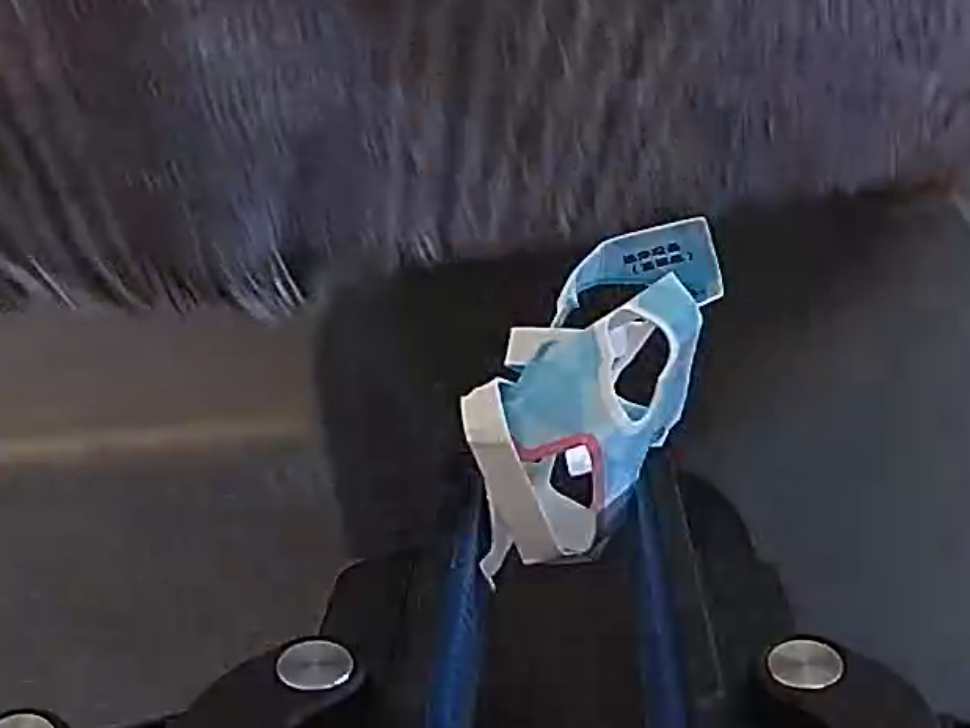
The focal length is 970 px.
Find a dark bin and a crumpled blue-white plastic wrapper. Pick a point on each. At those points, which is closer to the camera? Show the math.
Dark bin: at (955, 454), depth ≈ 23.6 cm
Crumpled blue-white plastic wrapper: at (594, 399), depth ≈ 10.5 cm
Compare the depths: 10.5 < 23.6
Closer to the camera: crumpled blue-white plastic wrapper
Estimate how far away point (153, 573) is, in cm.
40.5
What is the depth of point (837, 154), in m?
0.226
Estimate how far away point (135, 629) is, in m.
0.392
